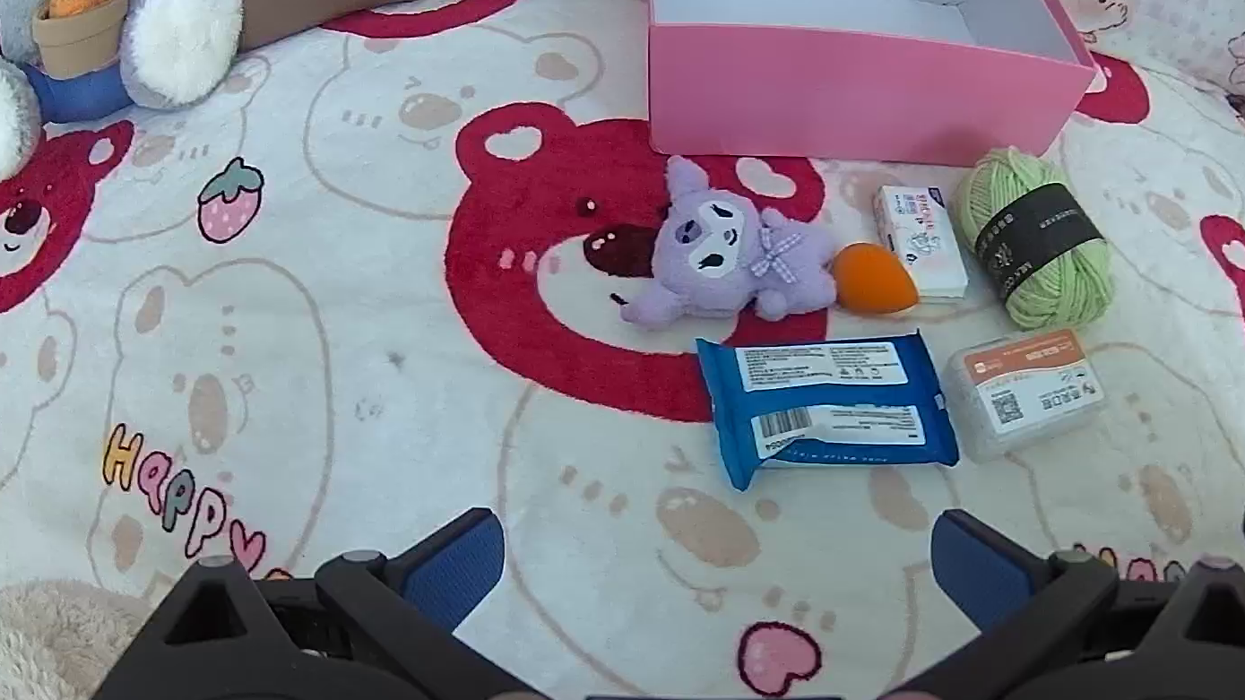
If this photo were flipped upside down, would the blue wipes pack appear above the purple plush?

Yes.

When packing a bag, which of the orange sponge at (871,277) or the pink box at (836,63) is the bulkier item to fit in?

The pink box.

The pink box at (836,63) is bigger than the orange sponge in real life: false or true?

True.

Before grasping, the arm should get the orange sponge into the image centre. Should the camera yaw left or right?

Right.

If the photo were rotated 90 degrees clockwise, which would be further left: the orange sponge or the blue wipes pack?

The blue wipes pack.

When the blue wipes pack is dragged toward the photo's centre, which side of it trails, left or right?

Right.

